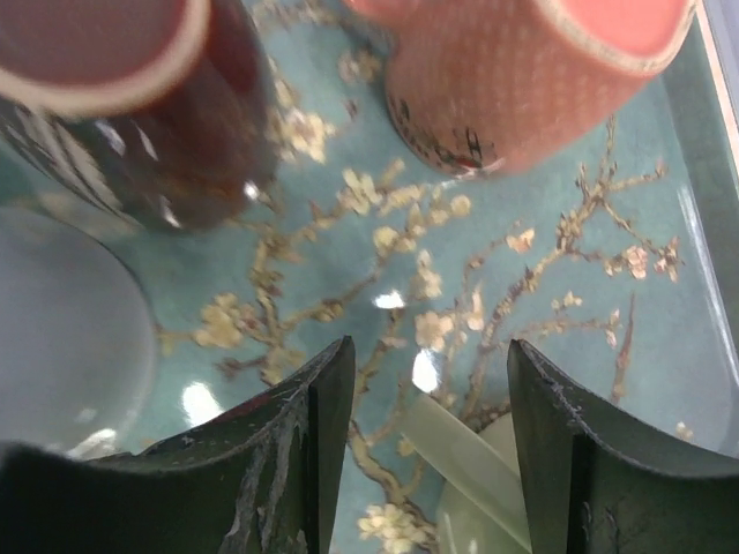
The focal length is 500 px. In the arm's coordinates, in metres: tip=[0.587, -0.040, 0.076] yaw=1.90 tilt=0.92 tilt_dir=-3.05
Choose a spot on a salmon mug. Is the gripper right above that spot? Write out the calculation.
Salmon mug: pixel (514, 72)
Going straight down, the gripper lands at: (401, 336)
Offset right in the picture ≈ 0.011 m
Offset up in the picture ≈ 0.071 m
Picture right, in the arm's axes = (cos(yaw), sin(yaw)) = (cos(1.90), sin(1.90)) = (-0.323, 0.946)
Picture up, in the arm's axes = (-sin(yaw), cos(yaw)) = (-0.946, -0.323)
Move = offset right × picture right + offset up × picture up = 0.011 × (-0.323, 0.946) + 0.071 × (-0.946, -0.323) = (-0.071, -0.013) m
Target = tip + move = (0.587, -0.040) + (-0.071, -0.013) = (0.516, -0.053) m
Length of the move = √((-0.071)² + (-0.013)²) = 0.072 m
Lined up (within 0.02 m)? 0.072 ≥ 0.02, so no
